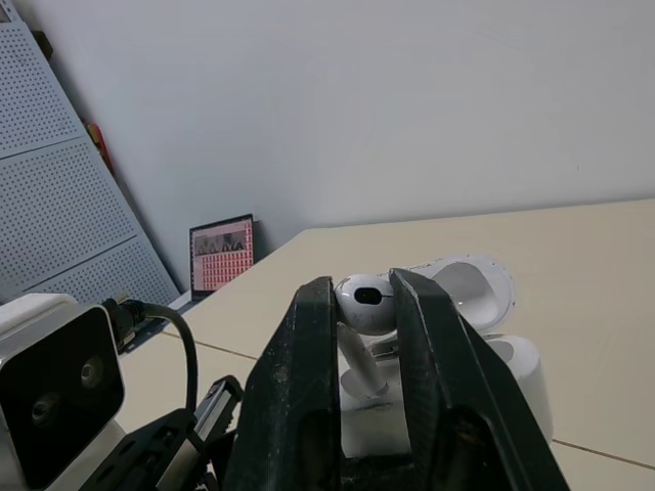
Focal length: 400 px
The z-distance from the camera to the surface at x=45, y=352 is 12 centimetres.
The z-distance from the camera to the surface at x=510, y=391 is 6 centimetres.
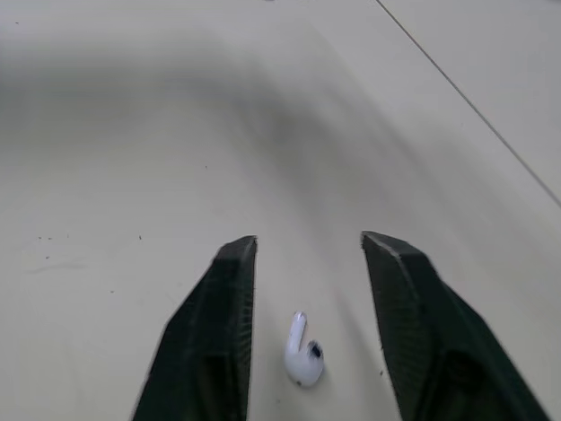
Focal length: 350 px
The z-distance from the camera to the surface at x=149, y=242 is 17 centimetres.
The z-distance from the camera to the surface at x=361, y=128 is 24 centimetres.
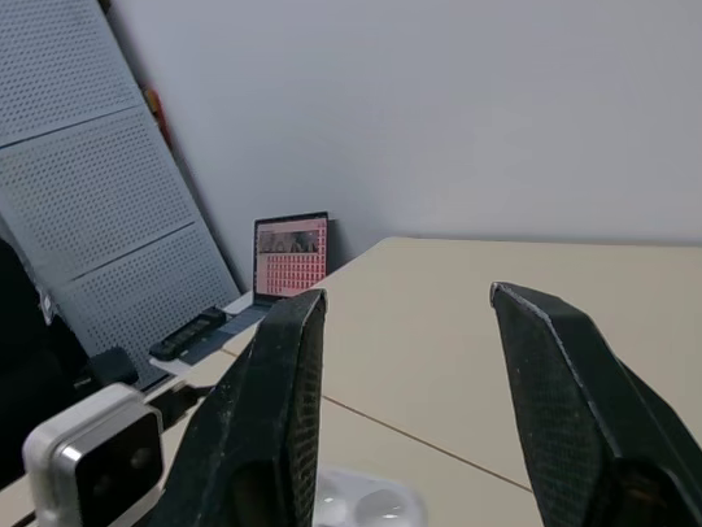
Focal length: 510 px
The z-distance from the camera to the surface at x=196, y=321 is 127 centimetres.
The z-distance from the camera to the surface at x=279, y=441 is 6 centimetres.
